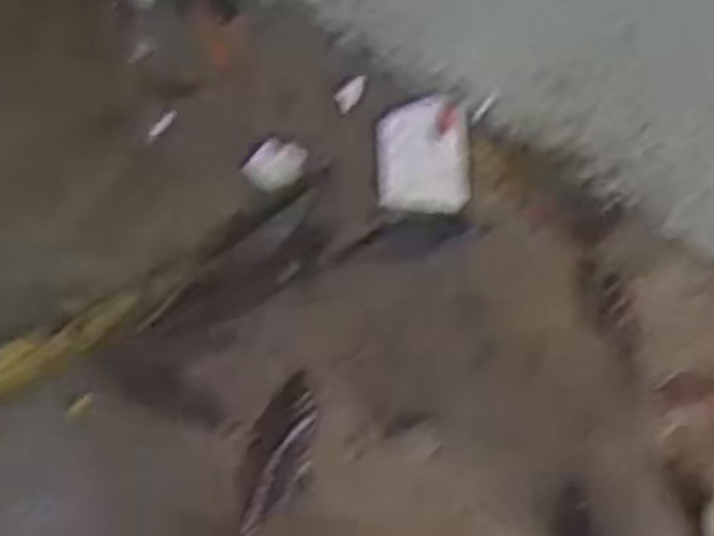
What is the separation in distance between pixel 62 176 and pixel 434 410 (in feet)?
1.031

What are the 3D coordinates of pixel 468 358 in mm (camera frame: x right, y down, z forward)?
(74, 60, 720)

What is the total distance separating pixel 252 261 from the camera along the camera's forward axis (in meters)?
0.741

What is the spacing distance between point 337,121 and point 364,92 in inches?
1.10

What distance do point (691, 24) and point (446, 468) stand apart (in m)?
0.318

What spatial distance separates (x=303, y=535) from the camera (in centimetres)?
70.2

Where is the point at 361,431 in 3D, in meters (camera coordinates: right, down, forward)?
(0.003, 0.108, 0.719)

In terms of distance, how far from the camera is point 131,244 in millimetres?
755

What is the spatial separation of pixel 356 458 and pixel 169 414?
0.133 metres

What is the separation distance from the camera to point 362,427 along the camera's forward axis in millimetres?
719

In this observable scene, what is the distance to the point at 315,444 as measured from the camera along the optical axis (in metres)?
0.720

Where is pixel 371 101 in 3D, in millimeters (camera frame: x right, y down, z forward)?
(10, -115, 747)

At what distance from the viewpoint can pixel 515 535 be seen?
709 mm

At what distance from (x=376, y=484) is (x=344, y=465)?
0.080ft

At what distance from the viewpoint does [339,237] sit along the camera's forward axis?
2.416 ft

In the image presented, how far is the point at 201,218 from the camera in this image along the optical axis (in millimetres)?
748

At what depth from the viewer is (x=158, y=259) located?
753 millimetres

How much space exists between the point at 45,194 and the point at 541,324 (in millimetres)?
359
